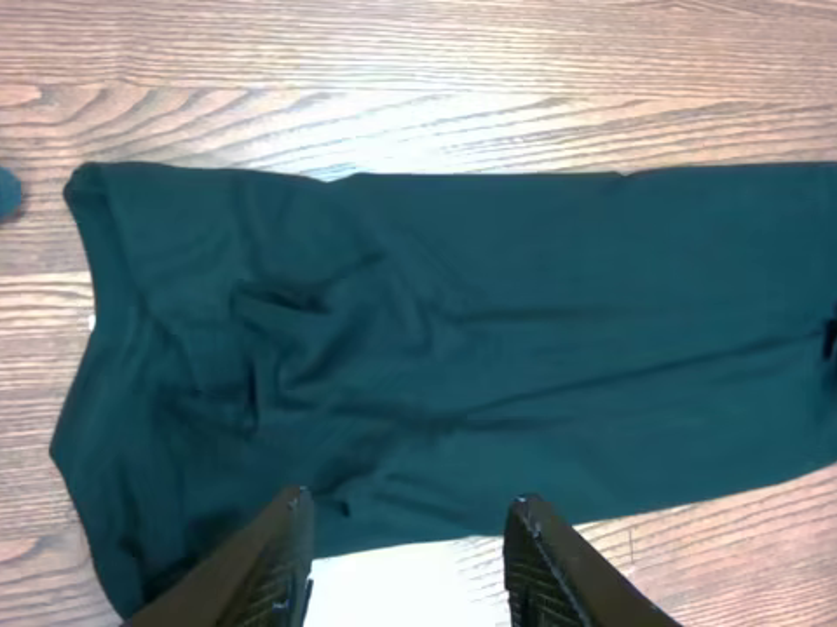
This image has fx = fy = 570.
* **claw tip to the fabric at (424, 345) distance:** 30 cm
